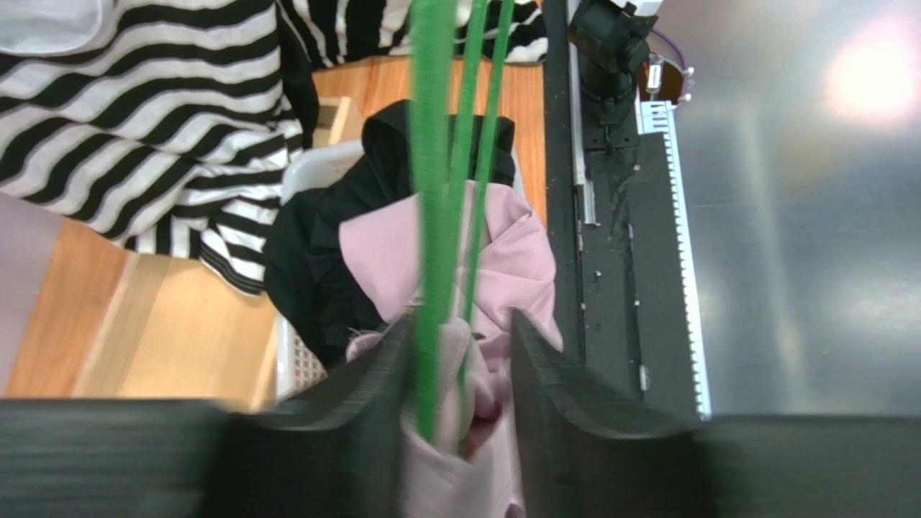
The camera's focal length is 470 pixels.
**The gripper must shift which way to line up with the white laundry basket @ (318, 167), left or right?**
left

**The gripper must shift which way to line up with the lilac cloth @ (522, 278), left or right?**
right

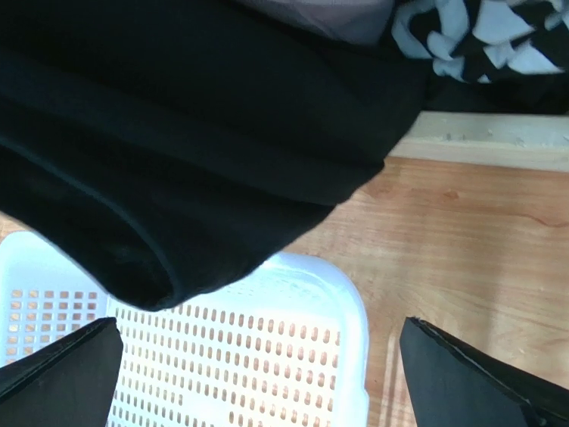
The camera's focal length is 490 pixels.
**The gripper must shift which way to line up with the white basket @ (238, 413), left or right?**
left

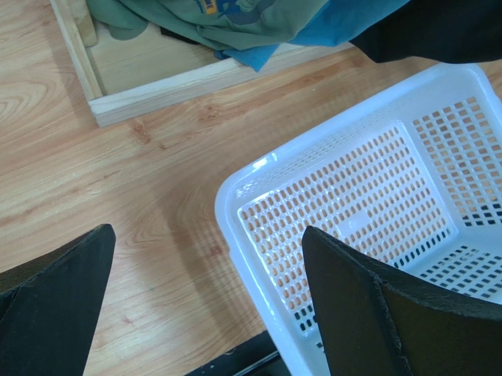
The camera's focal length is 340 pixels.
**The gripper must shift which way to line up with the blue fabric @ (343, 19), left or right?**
right

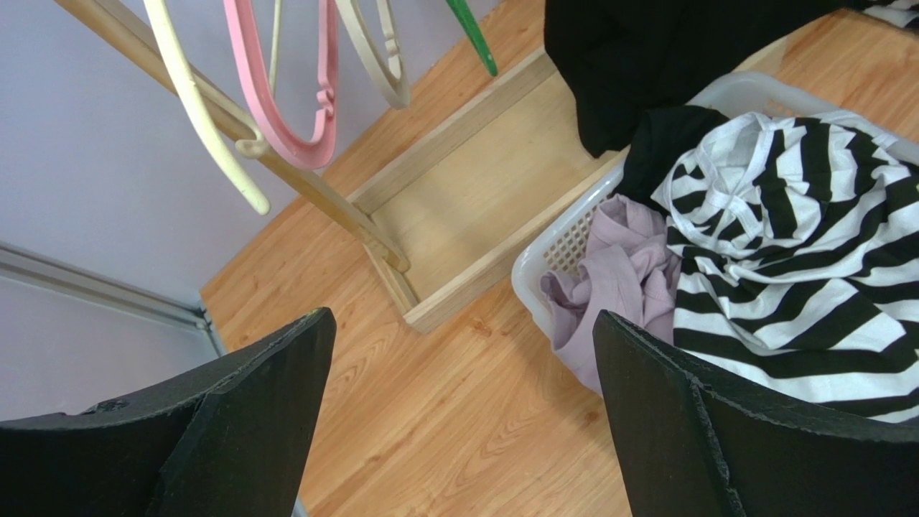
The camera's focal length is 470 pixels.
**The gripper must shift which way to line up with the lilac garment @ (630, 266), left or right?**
right

